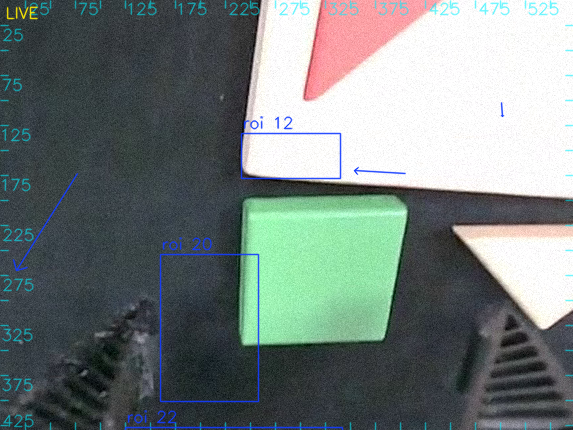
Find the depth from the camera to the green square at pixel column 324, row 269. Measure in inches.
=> 5.6in
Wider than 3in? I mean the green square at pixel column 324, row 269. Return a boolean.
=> false
